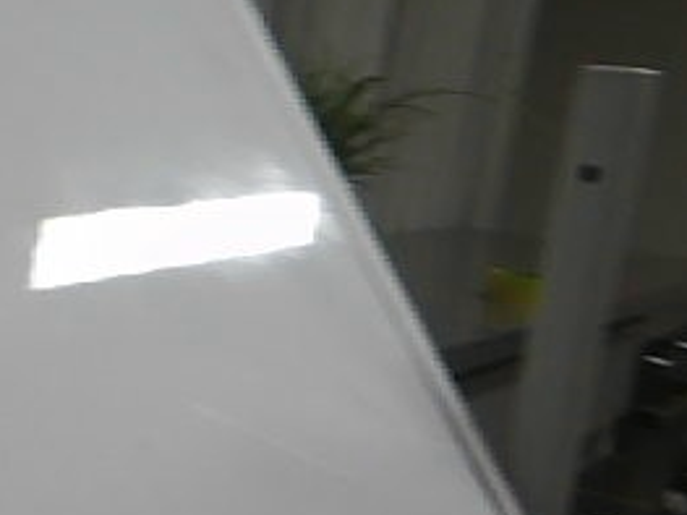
(1) In three-dimensional space, how far apart are the point at (526, 385) and the point at (589, 385)?
A: 3.4 centimetres
B: 2.0 centimetres
Solution: A: 3.4 centimetres
(2) Compute the depth of the point at (77, 309) in camera coordinates.
A: 89.5 centimetres
B: 157.0 centimetres
C: 51.1 centimetres
D: 29.1 centimetres
Solution: C: 51.1 centimetres
(3) What's the distance to the point at (191, 294) from the camera position?
A: 31.4 centimetres
B: 106.5 centimetres
C: 17.0 centimetres
D: 57.8 centimetres
Solution: D: 57.8 centimetres
(4) camera to the point at (32, 380) distance pls
A: 46.9 centimetres
B: 22.0 centimetres
C: 213.3 centimetres
D: 100.0 centimetres
Solution: A: 46.9 centimetres
(5) how far away is the point at (589, 385) from the camera in this shot
A: 73.5 centimetres
B: 39.1 centimetres
Solution: A: 73.5 centimetres
(6) The point at (246, 341) to the point at (191, 294), how far?
A: 14.9 centimetres
B: 3.5 centimetres
C: 9.2 centimetres
D: 5.6 centimetres
Solution: B: 3.5 centimetres
